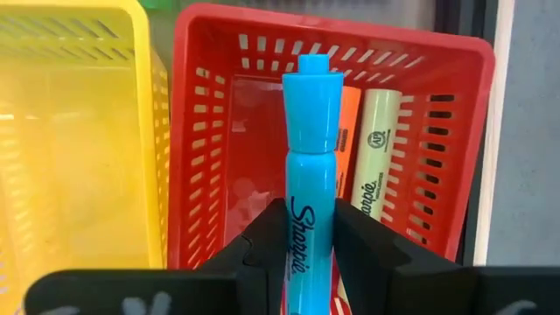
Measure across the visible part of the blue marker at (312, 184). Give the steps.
Real size ≈ 1.6 cm
Endpoints: (285, 184), (336, 184)
Size in the image = 336 - 285 = 51 px
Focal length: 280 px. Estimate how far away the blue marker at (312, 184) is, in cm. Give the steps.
Depth = focal length × real size / size in the image = 280 × 1.6 / 51 = 8.8 cm
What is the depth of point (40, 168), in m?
0.15
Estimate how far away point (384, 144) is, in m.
0.14
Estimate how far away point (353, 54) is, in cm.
11.2
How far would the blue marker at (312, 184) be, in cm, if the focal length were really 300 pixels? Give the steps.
Depth = focal length × real size / size in the image = 300 × 1.6 / 51 = 9.4 cm
